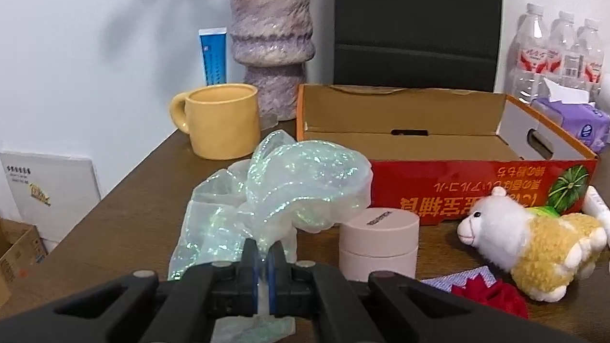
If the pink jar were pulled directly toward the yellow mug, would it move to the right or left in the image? Left.
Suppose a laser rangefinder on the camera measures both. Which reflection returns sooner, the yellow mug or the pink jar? The pink jar.
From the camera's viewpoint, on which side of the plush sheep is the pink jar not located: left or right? Right.
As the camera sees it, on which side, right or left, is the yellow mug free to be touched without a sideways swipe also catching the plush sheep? Left.
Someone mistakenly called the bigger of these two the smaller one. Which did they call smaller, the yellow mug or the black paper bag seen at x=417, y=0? The black paper bag.
